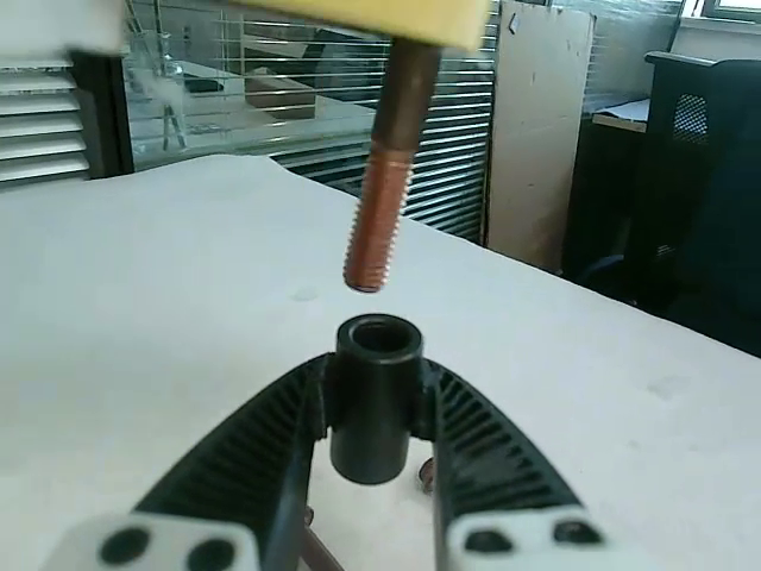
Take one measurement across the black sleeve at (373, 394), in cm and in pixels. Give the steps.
Actual size: about 4.1 cm
Edges: (370, 485), (376, 315)
Apparent size = sqrt((376 - 370)^2 + (485 - 315)^2) = 170 px
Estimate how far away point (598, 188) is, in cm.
163.3
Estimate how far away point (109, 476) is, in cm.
25.5
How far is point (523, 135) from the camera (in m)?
1.432
